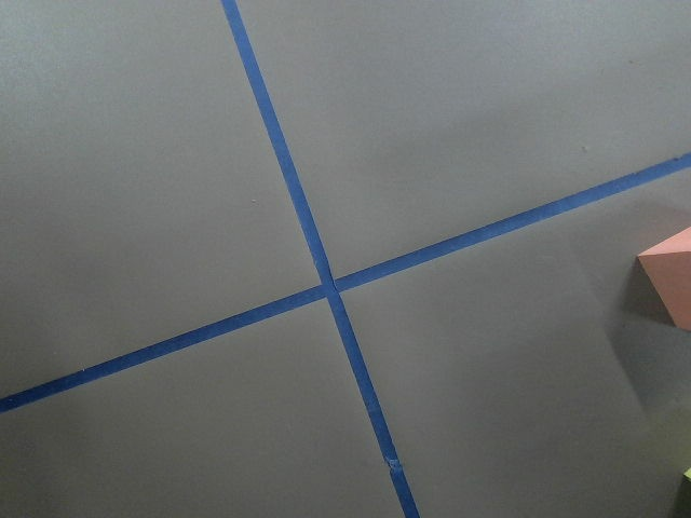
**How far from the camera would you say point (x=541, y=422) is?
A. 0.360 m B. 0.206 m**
A. 0.360 m

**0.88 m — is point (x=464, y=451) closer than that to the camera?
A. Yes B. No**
A. Yes

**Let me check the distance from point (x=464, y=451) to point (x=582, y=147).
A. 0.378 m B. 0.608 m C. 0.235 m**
C. 0.235 m

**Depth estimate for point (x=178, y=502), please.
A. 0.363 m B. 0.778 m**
A. 0.363 m

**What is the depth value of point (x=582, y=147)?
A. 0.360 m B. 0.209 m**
A. 0.360 m

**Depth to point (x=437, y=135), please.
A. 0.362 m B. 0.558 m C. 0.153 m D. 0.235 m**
A. 0.362 m

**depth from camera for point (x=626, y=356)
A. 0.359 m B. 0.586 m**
A. 0.359 m

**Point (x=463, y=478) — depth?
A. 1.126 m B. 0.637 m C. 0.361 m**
C. 0.361 m

